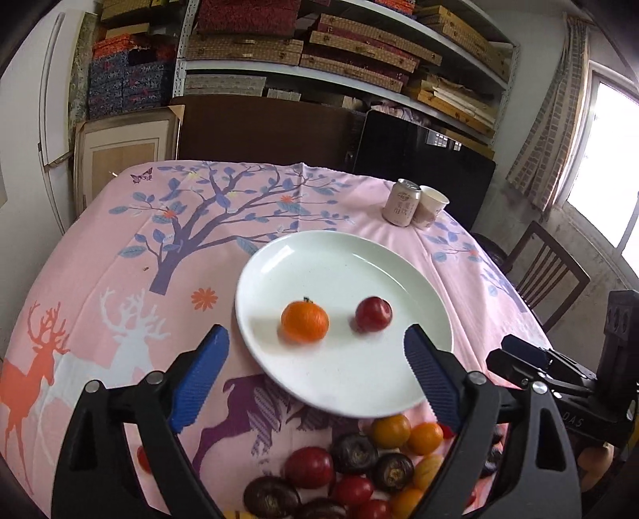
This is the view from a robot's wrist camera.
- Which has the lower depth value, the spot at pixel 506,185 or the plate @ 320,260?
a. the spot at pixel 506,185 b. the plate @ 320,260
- b
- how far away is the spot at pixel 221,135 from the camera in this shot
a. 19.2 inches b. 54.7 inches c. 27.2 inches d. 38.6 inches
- d
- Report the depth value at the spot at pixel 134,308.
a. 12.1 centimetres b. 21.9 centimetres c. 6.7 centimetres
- b
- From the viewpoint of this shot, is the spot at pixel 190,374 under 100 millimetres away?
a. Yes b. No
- a
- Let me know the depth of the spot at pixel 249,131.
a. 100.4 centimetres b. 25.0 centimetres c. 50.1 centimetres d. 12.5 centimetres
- a
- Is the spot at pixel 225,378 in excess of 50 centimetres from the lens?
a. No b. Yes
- a
